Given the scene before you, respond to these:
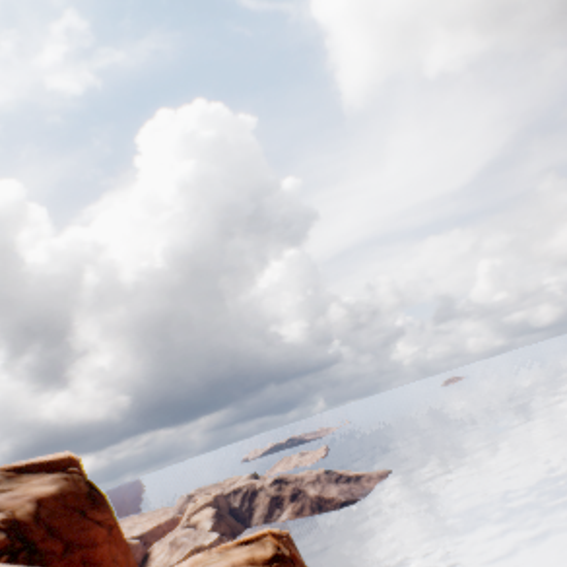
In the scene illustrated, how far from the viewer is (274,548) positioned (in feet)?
122

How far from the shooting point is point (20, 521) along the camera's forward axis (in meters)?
18.6

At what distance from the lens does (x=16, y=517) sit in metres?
18.7

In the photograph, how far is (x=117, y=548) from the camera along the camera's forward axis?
799 inches

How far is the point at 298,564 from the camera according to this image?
122 feet

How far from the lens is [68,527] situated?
1957cm

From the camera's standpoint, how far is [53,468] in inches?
887
